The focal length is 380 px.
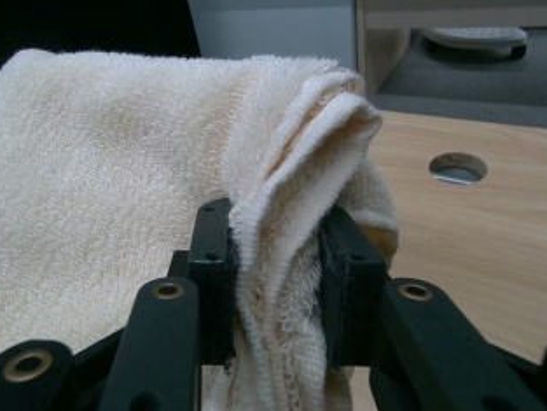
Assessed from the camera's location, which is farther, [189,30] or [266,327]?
[189,30]

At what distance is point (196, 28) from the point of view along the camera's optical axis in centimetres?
159.0

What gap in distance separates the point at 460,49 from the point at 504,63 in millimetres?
224

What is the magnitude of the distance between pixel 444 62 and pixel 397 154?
156.0cm

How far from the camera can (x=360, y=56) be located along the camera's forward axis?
4.742 ft

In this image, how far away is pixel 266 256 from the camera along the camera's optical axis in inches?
3.38

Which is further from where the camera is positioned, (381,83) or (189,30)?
(381,83)

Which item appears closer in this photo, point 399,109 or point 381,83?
point 399,109

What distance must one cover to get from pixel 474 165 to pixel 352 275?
360 mm

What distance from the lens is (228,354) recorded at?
80 millimetres

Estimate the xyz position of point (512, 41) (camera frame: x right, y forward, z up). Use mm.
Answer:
(946, 1606, 654)

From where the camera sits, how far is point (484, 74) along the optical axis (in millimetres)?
1599

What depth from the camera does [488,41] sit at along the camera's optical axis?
1624 millimetres

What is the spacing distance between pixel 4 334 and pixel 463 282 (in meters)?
0.291

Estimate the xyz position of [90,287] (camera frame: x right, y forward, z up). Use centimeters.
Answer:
(-5.4, 10.6, -2.4)

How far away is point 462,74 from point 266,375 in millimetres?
1827

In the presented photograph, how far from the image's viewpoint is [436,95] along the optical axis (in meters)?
1.559

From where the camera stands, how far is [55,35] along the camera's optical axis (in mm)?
1065

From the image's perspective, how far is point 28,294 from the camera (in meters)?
0.104

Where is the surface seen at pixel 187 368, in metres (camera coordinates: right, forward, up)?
(-0.012, 0.051, -0.022)

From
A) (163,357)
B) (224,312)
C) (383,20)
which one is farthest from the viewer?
(383,20)

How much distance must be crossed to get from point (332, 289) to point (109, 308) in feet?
0.209

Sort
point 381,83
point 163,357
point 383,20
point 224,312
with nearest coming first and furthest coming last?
point 163,357
point 224,312
point 383,20
point 381,83
